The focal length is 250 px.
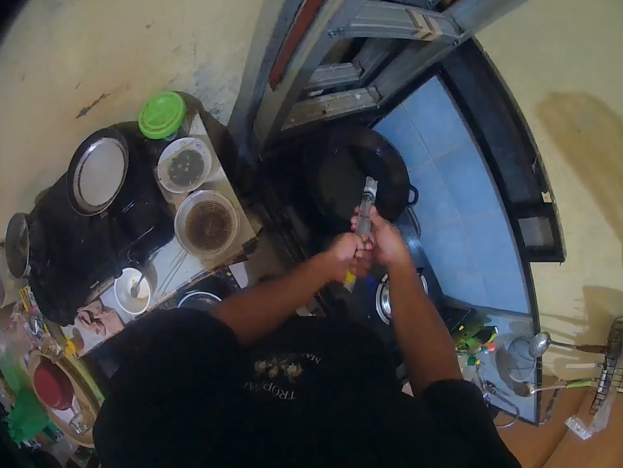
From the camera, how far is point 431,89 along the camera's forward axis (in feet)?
1.70

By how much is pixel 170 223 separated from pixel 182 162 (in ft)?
0.53

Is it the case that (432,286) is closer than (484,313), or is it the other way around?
(484,313)

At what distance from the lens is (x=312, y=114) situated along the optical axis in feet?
2.12

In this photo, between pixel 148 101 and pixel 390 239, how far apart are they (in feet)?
2.20

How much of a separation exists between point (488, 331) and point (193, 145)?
3.462 ft

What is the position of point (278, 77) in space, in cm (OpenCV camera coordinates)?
(-7.0, -29.7, 41.3)

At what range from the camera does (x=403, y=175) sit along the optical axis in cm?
70.2

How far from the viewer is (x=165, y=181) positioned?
0.57 m

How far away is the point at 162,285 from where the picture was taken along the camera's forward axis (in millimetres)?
592

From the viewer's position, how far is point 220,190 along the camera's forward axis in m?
0.66

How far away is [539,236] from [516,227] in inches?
3.95

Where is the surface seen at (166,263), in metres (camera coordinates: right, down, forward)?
(-0.395, 0.078, 0.601)

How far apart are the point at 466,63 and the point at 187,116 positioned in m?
0.77

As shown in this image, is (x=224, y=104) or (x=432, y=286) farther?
(x=432, y=286)

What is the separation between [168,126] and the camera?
0.53 m

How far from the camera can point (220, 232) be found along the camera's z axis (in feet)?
2.01

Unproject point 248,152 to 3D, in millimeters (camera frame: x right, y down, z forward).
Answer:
(-223, -281, 836)

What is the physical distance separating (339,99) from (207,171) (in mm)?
425

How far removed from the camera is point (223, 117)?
2.769 ft
